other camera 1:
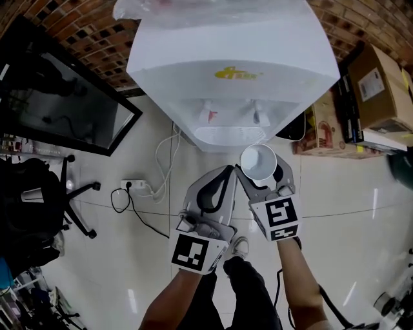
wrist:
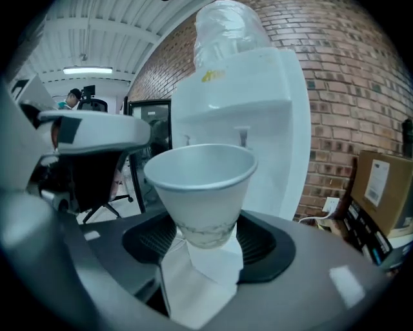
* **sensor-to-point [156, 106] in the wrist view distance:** 0.641 metres.
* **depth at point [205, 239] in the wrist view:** 0.066 metres.
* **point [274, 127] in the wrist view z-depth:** 0.117 metres.
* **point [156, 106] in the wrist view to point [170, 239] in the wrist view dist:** 0.841 metres.
